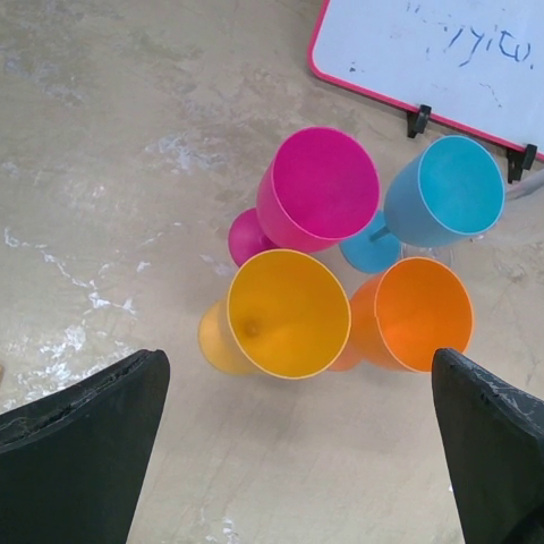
Which direction in the image should the yellow cup at [274, 329] move to be in line with the gripper? Say right or left. Answer: right
Moving the gripper 10 in ahead, are its fingertips left short of the yellow cup at [274, 329]? True or false? Answer: false
